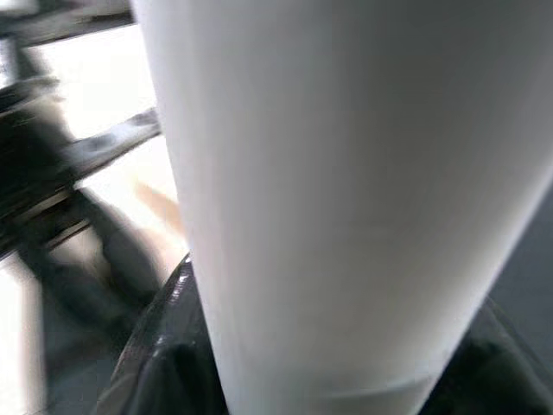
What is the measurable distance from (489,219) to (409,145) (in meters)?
0.020

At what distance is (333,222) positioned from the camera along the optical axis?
0.049 meters

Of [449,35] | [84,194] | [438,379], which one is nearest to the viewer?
[449,35]

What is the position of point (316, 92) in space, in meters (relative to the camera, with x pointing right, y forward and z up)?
(0.005, 0.041, 0.013)

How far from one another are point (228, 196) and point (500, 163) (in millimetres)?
38

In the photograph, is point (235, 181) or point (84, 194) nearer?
point (235, 181)

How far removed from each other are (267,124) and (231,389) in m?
0.047

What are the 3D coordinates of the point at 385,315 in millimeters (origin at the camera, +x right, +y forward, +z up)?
(18, 57, -18)

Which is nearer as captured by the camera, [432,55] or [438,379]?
[432,55]

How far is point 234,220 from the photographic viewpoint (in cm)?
5.3

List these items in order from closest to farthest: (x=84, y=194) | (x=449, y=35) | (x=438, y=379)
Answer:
1. (x=449, y=35)
2. (x=438, y=379)
3. (x=84, y=194)

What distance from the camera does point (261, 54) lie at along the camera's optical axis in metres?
0.041

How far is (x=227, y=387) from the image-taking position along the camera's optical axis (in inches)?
2.46

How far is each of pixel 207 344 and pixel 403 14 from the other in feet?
0.184

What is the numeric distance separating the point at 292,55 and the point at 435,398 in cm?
6.3

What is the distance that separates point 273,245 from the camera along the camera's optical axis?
0.052 metres

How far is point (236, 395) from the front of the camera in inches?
2.46

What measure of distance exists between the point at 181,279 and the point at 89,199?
0.310ft

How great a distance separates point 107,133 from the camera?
0.141 meters

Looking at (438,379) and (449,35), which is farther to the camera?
(438,379)

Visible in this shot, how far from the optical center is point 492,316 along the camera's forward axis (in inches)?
2.50

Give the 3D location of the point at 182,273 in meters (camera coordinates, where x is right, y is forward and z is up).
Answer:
(-0.018, 0.069, -0.014)

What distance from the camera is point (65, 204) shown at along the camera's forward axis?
136mm
